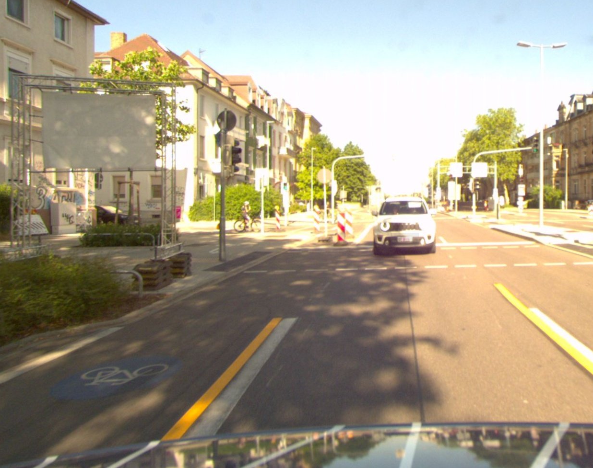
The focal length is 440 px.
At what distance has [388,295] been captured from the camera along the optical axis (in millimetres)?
7619

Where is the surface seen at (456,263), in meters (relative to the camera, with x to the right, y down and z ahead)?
(4.21, 0.80, 10.86)

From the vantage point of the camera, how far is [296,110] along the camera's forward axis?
71546 mm

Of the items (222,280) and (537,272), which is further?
(222,280)

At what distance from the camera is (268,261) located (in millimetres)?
13307

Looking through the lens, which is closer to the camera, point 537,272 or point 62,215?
point 537,272

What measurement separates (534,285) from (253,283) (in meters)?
5.78

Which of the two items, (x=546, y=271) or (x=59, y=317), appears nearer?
(x=59, y=317)

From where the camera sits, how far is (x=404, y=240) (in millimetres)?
11583

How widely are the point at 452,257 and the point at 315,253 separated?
15.4 feet

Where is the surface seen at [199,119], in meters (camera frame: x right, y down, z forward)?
(-7.40, -9.63, 39.29)

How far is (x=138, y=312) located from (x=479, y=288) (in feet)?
18.9

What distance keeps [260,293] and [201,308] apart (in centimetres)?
117

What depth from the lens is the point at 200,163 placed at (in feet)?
131

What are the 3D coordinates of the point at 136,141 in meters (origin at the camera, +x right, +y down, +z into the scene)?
(-2.98, -1.90, 9.85)

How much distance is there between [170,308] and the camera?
8.23 meters

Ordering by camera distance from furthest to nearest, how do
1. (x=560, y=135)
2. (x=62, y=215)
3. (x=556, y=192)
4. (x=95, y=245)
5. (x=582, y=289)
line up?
(x=560, y=135), (x=556, y=192), (x=62, y=215), (x=95, y=245), (x=582, y=289)

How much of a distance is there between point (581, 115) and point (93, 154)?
2587 inches

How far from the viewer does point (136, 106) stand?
32.2 ft

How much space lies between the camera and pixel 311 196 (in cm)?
6635

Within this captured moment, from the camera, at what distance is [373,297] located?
7.62m

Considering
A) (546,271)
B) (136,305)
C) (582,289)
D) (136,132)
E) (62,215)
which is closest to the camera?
(582,289)

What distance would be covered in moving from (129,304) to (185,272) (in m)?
2.08
